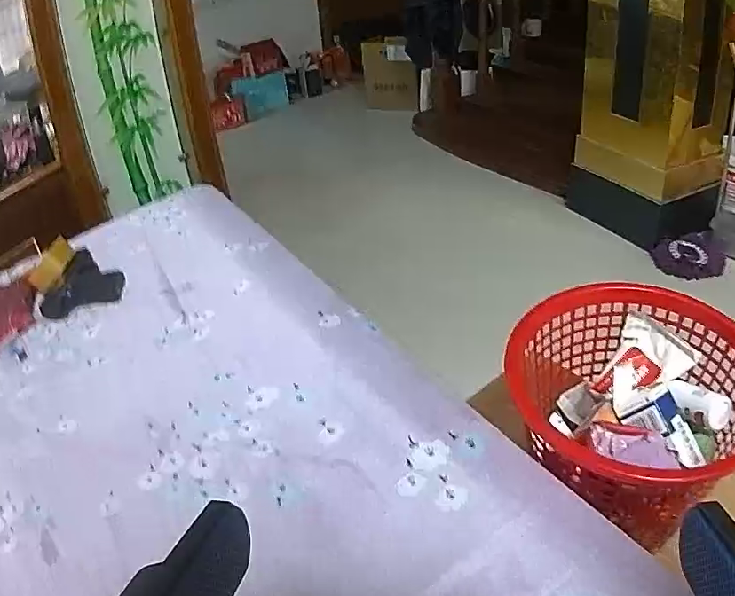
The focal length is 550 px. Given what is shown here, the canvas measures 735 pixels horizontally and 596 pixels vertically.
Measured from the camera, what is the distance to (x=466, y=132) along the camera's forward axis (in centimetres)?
285.5

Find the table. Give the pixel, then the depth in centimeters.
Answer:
[51,472], 38.6 centimeters

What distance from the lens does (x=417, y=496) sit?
318 millimetres

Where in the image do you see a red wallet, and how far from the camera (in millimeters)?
(3,321), 573 millimeters

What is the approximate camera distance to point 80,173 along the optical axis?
0.902 m

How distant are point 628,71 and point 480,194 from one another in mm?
896

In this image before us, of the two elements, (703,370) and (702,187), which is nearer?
(703,370)

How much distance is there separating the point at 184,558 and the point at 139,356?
449 mm

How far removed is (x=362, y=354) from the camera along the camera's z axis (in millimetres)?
439

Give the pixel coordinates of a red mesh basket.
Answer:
(539, 374)

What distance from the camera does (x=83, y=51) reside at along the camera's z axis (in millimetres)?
906

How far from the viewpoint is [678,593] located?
0.741 feet

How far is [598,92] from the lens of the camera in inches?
71.25

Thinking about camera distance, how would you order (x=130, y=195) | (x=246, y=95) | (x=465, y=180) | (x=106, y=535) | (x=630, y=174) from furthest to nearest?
(x=246, y=95) → (x=465, y=180) → (x=630, y=174) → (x=130, y=195) → (x=106, y=535)

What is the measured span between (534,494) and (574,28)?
314.7 cm

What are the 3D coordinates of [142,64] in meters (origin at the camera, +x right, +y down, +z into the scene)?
(-0.478, -0.482, 0.987)

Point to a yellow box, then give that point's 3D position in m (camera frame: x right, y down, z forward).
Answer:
(51, 254), at (-0.417, -0.066, 0.627)

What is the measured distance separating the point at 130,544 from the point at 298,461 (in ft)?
0.449

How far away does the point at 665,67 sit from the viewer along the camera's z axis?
151.4 cm

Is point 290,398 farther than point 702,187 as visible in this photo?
No

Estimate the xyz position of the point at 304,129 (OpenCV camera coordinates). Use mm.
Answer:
(-445, -1113, 3504)
